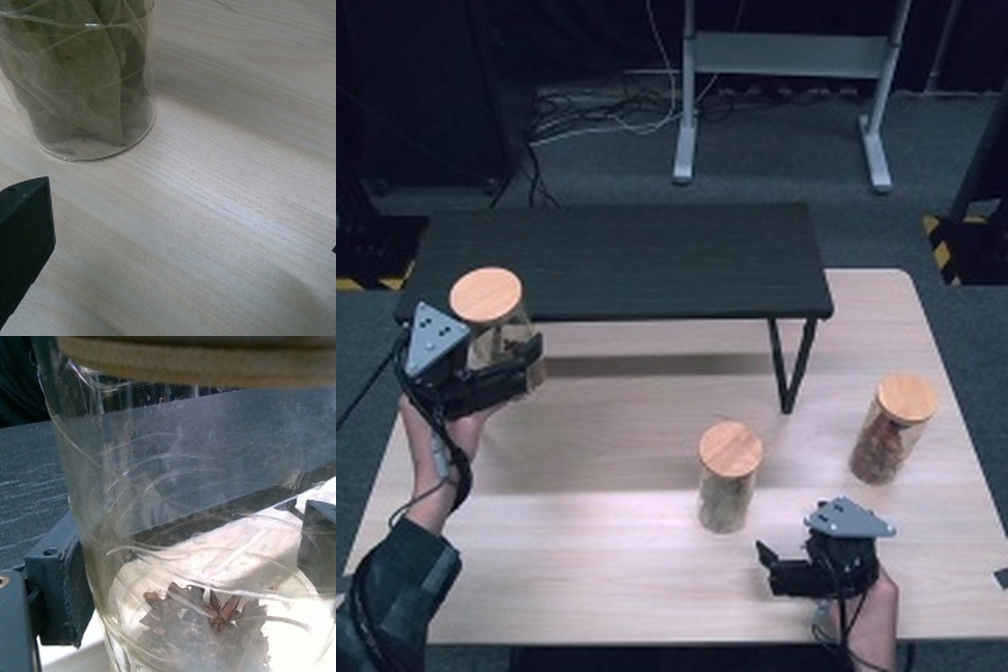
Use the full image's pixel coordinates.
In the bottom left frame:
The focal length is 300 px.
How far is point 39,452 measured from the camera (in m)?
0.22

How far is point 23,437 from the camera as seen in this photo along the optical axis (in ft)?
0.82

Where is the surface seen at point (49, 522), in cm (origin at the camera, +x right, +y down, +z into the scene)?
(-5.4, 0.9, 14.2)

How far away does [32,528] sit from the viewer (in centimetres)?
13.9

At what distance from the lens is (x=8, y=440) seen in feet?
0.81

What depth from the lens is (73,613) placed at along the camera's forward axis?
0.08 m

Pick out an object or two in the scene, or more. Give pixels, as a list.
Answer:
- jar (223, 510)

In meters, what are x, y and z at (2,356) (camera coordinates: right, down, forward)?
(-0.945, -0.844, 1.776)

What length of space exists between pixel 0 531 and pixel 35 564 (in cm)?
8.1

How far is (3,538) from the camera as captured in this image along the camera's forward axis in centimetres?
13.4

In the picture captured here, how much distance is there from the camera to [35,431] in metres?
0.26

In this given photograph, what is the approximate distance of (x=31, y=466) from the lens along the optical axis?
19.8 cm
